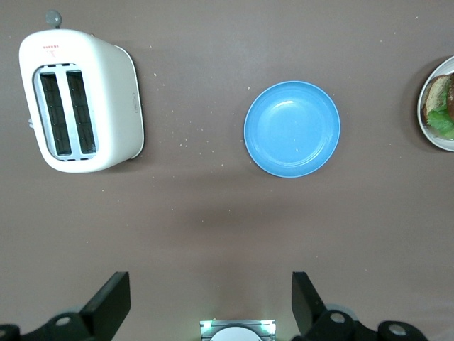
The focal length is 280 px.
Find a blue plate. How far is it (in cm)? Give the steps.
Location: (291, 128)
Edges: (243, 129), (340, 129)
Apparent span = 340 - 243 = 97 px
Real span ≈ 19.9 cm
Depth = focal length × real span / apparent span = 280 × 19.9 / 97 = 57.4 cm
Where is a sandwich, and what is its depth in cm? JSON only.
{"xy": [440, 106], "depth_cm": 54.1}
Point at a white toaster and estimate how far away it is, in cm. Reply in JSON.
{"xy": [81, 99], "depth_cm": 45.9}
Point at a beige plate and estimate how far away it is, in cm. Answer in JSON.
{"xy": [431, 140], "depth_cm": 56.3}
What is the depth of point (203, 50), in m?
0.556
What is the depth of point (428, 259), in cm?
65.4
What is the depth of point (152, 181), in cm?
62.4
